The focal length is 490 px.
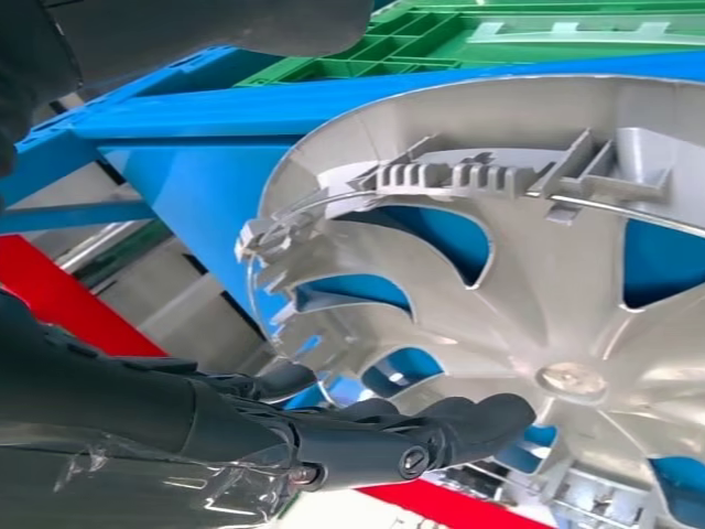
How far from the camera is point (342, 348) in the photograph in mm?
352

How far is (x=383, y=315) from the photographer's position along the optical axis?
0.318 m

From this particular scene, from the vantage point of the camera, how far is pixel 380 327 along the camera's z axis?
333mm

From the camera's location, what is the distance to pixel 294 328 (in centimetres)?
32.5

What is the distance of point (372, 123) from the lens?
20.9 centimetres

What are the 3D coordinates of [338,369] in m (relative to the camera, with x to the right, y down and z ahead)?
(-0.009, 0.076, 0.358)

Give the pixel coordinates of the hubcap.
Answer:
(629,310)

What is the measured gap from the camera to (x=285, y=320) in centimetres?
31.7

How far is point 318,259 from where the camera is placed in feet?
0.935

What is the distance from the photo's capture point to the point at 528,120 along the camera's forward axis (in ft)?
0.576
